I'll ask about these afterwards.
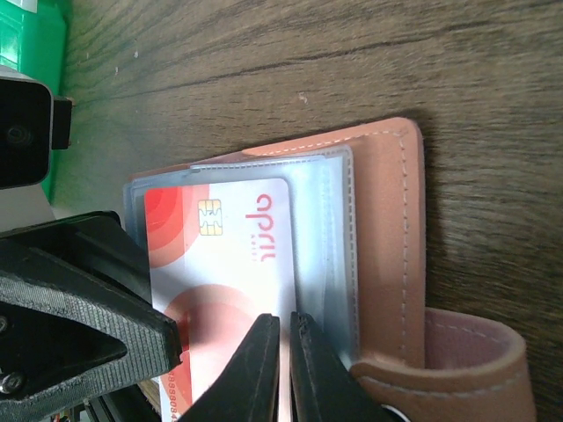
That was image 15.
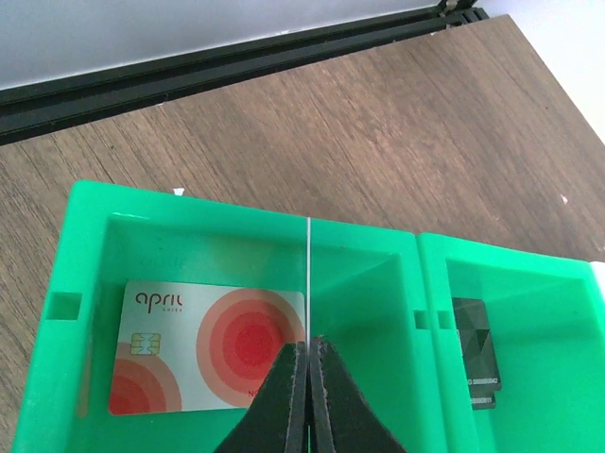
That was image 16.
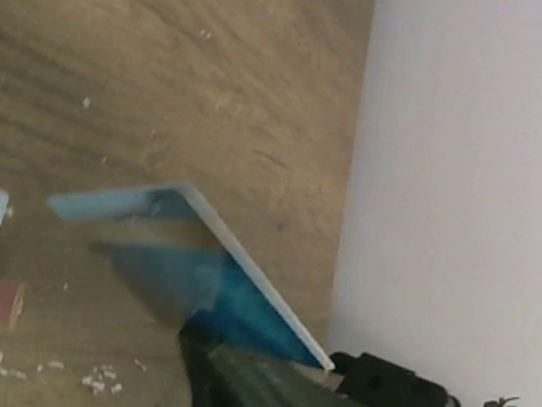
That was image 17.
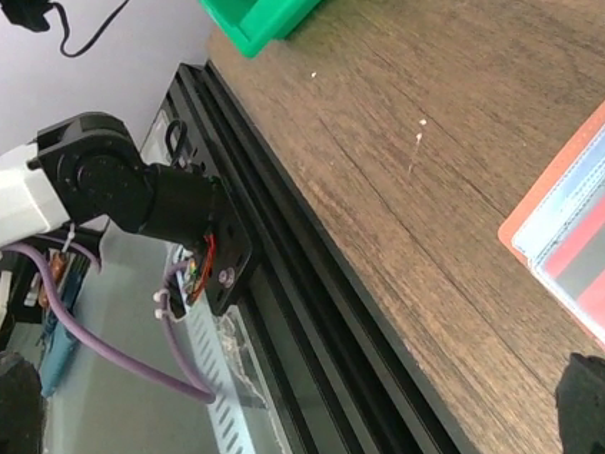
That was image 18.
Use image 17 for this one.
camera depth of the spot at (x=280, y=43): 0.575 m
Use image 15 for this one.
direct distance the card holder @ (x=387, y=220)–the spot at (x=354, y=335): 0.029 m
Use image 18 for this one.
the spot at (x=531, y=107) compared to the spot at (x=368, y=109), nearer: the spot at (x=531, y=107)
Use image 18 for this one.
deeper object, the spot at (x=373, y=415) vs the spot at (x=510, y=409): the spot at (x=373, y=415)
